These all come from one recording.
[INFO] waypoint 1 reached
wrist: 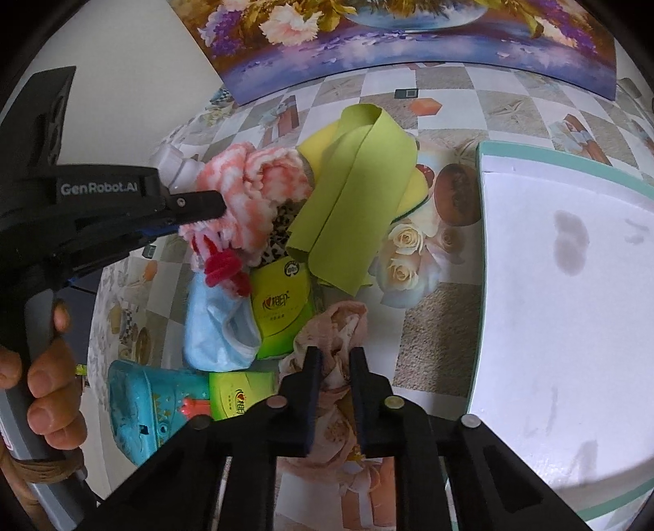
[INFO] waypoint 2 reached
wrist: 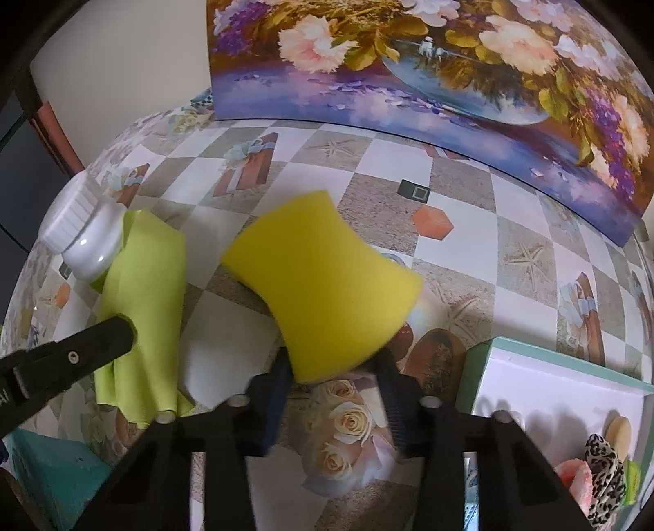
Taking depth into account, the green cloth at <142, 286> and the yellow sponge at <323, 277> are 8.9 centimeters apart.
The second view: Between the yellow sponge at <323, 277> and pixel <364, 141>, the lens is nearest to the yellow sponge at <323, 277>.
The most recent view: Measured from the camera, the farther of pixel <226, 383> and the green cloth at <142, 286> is pixel <226, 383>.
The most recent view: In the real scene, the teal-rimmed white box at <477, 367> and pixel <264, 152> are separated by 24.8 centimeters, point to point.
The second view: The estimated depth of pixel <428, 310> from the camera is 14.0 centimeters.
